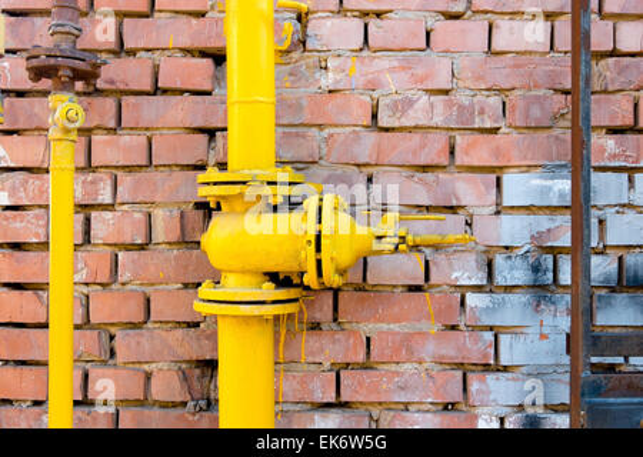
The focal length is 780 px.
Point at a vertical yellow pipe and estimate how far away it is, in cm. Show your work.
Pixel: (60, 260)
Endpoints: (60, 426), (63, 94)
Apparent span = √((63 − 60)² + (426 − 94)²) = 332 px
True span ≈ 61.7 cm
Depth = focal length × true span / apparent span = 780 × 61.7 / 332 = 145.0 cm
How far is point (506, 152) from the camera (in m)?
1.586
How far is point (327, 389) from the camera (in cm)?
157.7
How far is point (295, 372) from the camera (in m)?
1.586
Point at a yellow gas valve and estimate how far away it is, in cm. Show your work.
Pixel: (287, 240)
Endpoints: (202, 243), (470, 237)
Apparent span = √((470 − 202)² + (243 − 237)²) = 268 px
True span ≈ 49.0 cm
Depth = focal length × true span / apparent span = 780 × 49.0 / 268 = 142.6 cm
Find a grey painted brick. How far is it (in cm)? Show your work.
Pixel: (562, 189)
Endpoints: (503, 189), (627, 189)
Apparent span = 627 − 503 = 124 px
True span ≈ 25.3 cm
Depth = focal length × true span / apparent span = 780 × 25.3 / 124 = 159.1 cm
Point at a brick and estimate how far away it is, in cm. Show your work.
Pixel: (439, 112)
Endpoints: (377, 110), (502, 113)
Apparent span = √((502 − 377)² + (113 − 110)²) = 125 px
True span ≈ 25.5 cm
Depth = focal length × true span / apparent span = 780 × 25.5 / 125 = 159.1 cm
